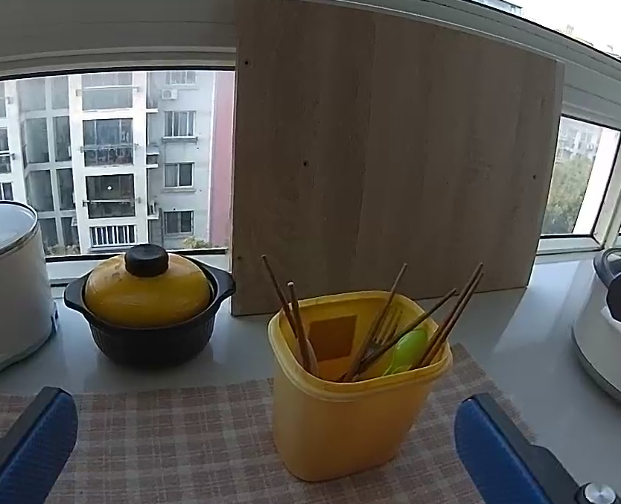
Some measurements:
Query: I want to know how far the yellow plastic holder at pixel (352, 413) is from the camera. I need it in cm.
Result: 33.7 cm
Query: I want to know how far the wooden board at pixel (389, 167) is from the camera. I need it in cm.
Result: 61.4 cm
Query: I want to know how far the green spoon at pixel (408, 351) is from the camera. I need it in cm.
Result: 39.5 cm
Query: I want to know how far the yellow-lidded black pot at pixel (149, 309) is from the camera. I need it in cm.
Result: 45.9 cm
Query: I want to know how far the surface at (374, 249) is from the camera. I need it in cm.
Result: 65.2 cm
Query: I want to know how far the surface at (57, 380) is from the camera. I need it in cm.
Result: 44.8 cm
